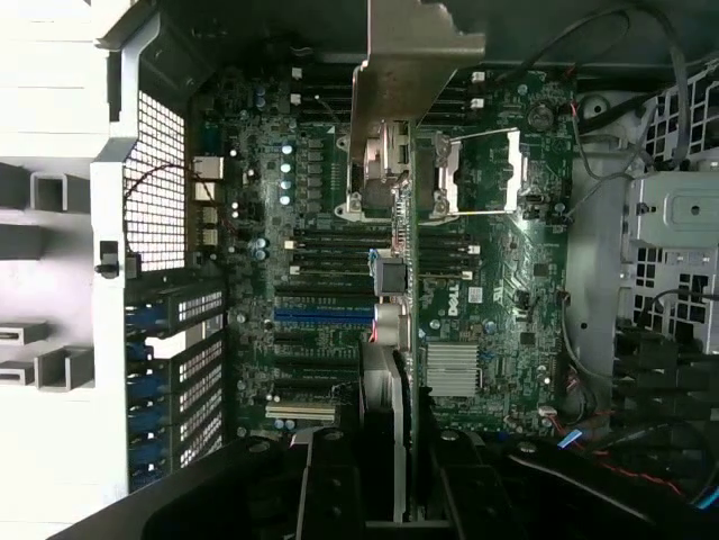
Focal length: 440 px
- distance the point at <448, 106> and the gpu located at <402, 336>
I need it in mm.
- Straight line: 274mm.
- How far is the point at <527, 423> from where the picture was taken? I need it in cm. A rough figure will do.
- Roughly 38cm from the viewpoint.
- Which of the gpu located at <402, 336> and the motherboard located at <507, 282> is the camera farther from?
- That's the motherboard.
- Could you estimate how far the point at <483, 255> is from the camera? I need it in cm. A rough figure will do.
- Somewhere near 37cm.
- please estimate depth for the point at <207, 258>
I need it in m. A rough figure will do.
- It's roughly 0.36m from the lens.
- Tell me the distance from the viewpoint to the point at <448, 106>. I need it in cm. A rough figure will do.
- Approximately 36cm.
